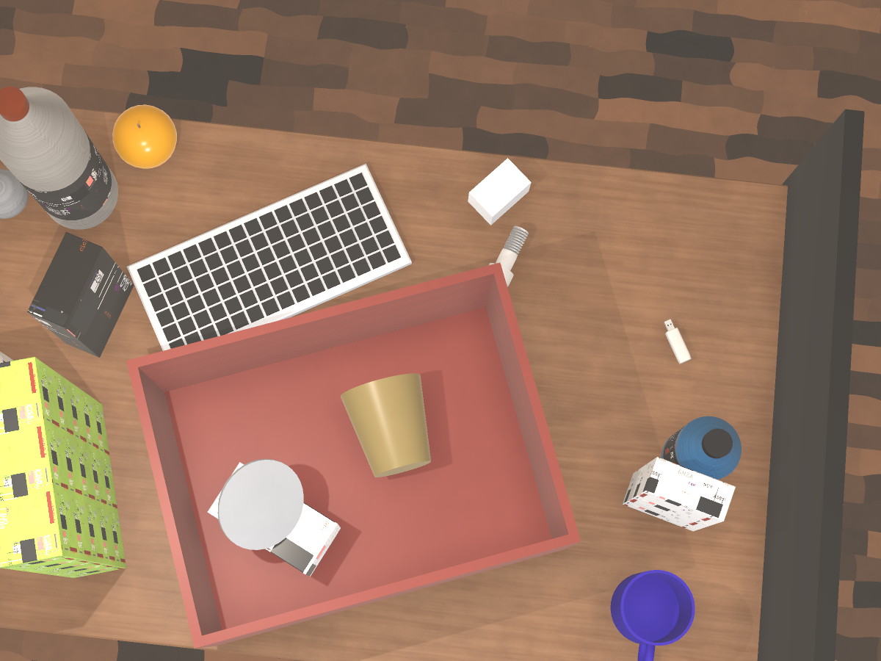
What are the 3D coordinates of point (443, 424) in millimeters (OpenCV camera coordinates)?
(3, 107, 1686)

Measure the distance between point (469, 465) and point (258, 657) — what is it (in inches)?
33.41

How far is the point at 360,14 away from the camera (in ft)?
8.480

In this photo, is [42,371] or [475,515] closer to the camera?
[42,371]

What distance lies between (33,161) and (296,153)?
1.163 feet

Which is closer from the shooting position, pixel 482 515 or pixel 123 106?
pixel 482 515

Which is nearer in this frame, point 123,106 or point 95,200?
point 95,200

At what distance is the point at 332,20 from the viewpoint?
258.2 centimetres

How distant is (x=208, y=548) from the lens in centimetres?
165.5

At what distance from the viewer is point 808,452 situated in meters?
1.520

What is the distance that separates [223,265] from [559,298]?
389 millimetres

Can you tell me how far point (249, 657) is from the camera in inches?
93.27

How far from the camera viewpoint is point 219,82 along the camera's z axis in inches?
100.62

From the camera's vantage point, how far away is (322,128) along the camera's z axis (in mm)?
2543

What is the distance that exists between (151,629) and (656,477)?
0.583m

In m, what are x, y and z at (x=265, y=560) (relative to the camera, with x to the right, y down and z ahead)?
(-0.195, 0.257, 1.653)

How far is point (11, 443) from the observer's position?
1369mm

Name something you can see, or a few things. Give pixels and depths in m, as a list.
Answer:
- coaster (260, 504): 1.556 m
- bottle (55, 158): 1.499 m
